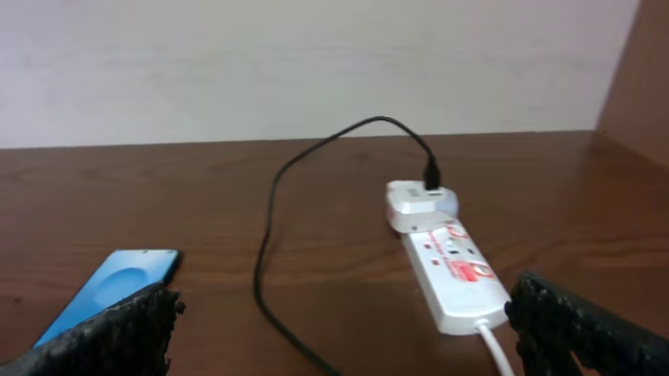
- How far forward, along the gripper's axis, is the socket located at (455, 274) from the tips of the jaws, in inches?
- about 6.5 in
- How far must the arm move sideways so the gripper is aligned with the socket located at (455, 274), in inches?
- 4.2 in right
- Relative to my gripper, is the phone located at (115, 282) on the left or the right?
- left
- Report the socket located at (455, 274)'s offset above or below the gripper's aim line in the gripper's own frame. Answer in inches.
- 4.8 in down
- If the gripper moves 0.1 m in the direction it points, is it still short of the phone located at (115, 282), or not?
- yes
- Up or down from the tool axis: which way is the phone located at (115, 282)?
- down
